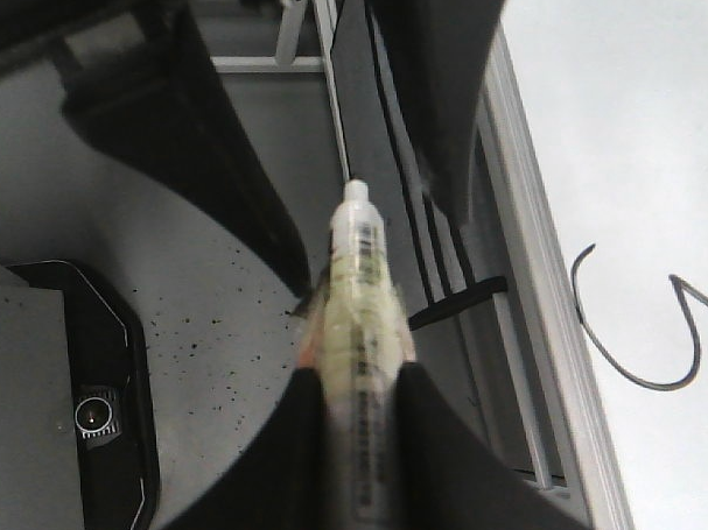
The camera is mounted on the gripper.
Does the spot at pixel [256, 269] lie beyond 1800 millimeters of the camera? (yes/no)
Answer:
No.
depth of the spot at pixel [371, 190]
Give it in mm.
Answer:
About 630 millimeters.
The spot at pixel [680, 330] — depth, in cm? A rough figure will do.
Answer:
About 26 centimeters.
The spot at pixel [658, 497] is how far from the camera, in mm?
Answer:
About 264 millimeters.
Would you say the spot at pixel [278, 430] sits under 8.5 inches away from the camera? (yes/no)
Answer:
Yes.
